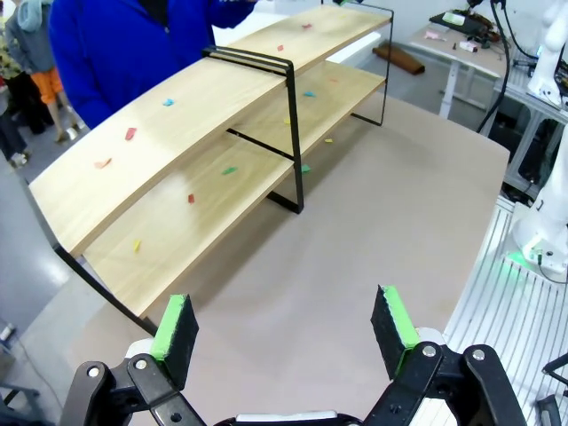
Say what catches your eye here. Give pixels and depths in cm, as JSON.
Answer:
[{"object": "shelves", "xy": [177, 133], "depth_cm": 40.7}]

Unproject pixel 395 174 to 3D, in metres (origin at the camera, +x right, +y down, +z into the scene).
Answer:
(0.286, -0.111, 0.789)

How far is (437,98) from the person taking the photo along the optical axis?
2454 millimetres

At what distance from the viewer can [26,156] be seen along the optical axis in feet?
7.94

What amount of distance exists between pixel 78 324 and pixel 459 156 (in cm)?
187.3

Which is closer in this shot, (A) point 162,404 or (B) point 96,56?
(A) point 162,404

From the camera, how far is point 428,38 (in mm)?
1562

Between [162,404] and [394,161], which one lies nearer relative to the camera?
[162,404]

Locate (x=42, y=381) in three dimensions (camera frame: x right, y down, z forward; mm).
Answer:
(-1295, 876, 1210)

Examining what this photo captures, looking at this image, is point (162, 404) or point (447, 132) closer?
point (162, 404)

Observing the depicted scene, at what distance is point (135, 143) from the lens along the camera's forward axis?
405mm

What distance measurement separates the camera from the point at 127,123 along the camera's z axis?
438 mm

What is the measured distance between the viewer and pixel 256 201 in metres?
0.57

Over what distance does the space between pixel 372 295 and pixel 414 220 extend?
8.47 inches

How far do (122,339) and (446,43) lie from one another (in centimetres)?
204.4

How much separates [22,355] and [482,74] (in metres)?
4.52

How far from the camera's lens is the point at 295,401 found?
49.1 centimetres

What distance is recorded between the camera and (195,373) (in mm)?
531
